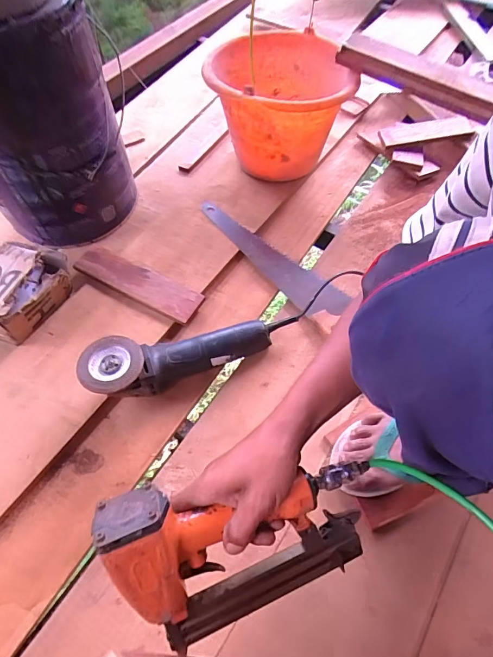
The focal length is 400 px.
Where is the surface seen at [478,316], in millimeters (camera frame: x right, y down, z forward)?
(106, -5, 184)

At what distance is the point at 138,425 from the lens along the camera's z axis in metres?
0.614

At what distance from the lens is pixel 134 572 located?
33.1 centimetres

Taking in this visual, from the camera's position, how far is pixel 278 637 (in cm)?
48.1

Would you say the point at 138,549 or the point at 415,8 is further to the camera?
the point at 415,8

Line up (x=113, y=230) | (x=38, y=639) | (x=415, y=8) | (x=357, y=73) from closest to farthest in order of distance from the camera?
1. (x=38, y=639)
2. (x=357, y=73)
3. (x=113, y=230)
4. (x=415, y=8)

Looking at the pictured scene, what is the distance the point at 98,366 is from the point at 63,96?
1.275 ft

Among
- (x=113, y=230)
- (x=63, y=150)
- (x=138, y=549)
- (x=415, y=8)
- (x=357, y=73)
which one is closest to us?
(x=138, y=549)

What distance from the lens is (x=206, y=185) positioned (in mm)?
866

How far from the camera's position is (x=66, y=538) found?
21.17 inches

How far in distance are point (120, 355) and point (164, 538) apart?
11.71 inches

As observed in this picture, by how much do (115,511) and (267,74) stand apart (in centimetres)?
83.4

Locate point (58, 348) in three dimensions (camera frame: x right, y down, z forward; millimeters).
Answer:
(-311, 34, 665)

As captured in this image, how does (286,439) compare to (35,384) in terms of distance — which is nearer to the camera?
(286,439)

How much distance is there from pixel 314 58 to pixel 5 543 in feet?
3.058

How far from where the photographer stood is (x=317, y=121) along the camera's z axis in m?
0.727

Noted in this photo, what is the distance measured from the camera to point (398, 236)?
798 mm

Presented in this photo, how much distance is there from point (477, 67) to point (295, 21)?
1.567 feet

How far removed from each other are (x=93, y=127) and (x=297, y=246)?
409 millimetres

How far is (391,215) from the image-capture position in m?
0.821

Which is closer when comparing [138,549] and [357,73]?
[138,549]

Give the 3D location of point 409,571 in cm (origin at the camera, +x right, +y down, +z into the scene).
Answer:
(20.5, 30.6, 50.6)

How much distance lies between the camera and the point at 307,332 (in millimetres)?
685
